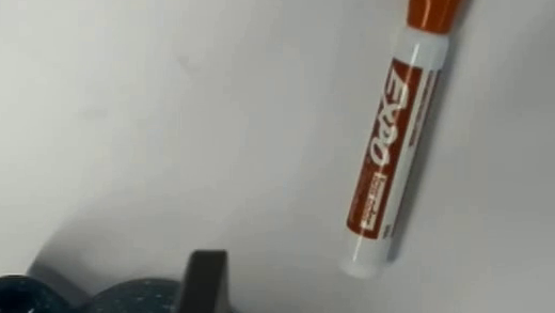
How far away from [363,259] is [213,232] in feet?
0.20

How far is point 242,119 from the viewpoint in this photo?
0.960 ft

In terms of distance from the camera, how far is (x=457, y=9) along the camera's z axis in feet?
0.86

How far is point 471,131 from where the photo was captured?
0.916ft

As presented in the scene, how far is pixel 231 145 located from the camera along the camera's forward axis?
0.30 m

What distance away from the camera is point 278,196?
30.0 cm

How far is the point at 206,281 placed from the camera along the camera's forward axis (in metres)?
0.14

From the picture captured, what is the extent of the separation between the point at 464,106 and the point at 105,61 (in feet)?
0.43

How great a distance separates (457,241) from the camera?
0.963ft

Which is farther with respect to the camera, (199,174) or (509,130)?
(199,174)

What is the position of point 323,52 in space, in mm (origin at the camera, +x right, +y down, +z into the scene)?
(17, -37, 279)

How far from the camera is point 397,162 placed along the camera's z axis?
10.90 inches

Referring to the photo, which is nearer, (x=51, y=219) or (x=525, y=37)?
(x=525, y=37)

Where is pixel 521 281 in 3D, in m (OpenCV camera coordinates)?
(0.093, 0.048, 0.294)

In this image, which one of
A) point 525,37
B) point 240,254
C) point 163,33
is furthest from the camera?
point 240,254

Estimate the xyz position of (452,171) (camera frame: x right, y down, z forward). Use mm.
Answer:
(64, 6, 285)

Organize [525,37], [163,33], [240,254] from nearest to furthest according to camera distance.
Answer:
1. [525,37]
2. [163,33]
3. [240,254]

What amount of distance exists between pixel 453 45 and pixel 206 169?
0.10 meters

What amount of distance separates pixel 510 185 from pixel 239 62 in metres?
0.11

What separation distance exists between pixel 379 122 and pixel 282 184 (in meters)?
0.05

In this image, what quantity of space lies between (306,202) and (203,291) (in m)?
0.16

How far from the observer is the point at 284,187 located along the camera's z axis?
0.980 ft
